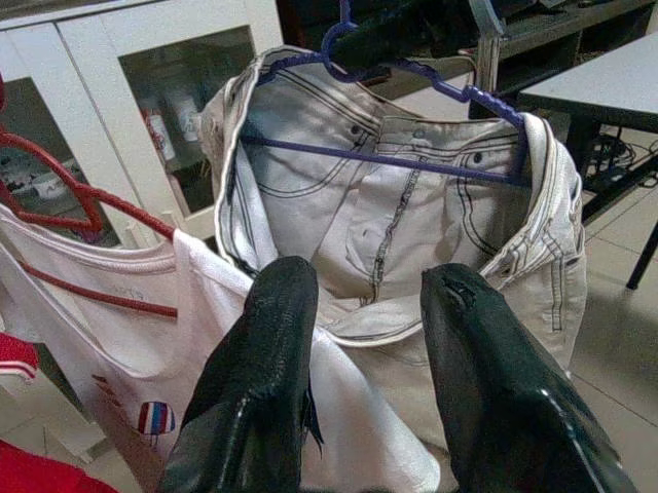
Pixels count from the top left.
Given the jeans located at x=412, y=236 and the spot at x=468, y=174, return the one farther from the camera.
The jeans located at x=412, y=236.
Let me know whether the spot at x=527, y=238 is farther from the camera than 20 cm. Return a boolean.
True
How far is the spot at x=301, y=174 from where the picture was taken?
Approx. 39.8 cm.
